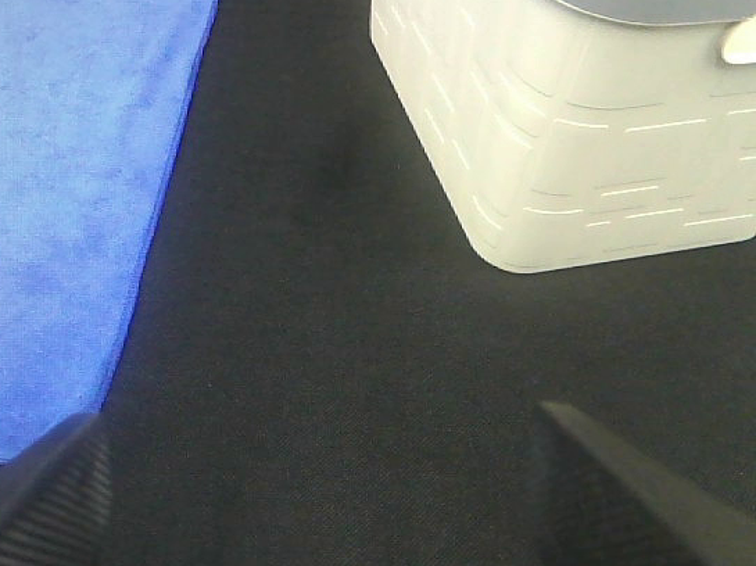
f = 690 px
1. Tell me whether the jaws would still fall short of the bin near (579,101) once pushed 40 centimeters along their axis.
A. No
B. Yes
A. No
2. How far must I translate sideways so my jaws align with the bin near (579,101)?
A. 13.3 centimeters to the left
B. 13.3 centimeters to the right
B. 13.3 centimeters to the right
